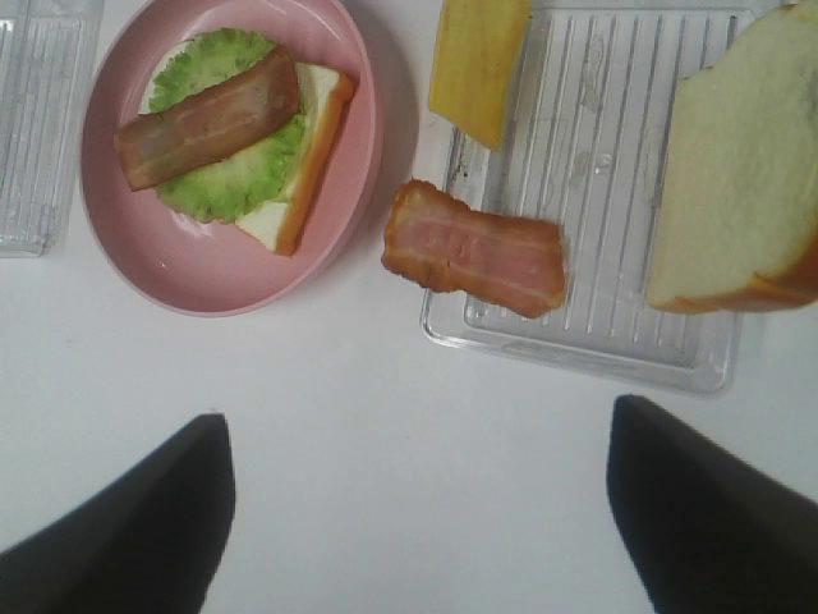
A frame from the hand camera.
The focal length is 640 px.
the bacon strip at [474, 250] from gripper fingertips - 193 mm
